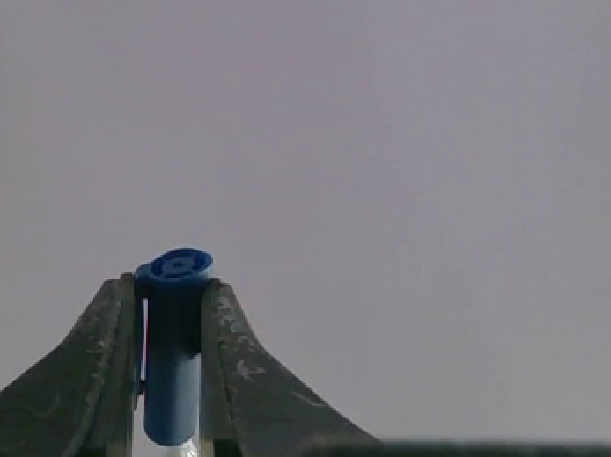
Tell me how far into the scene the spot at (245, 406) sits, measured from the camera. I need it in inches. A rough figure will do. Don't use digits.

three inches

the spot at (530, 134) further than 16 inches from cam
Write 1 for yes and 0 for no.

1

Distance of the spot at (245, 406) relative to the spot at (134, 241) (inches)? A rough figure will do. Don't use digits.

thirty inches

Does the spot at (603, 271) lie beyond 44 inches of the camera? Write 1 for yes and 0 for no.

0

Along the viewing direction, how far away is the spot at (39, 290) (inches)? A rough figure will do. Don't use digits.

thirty-two inches

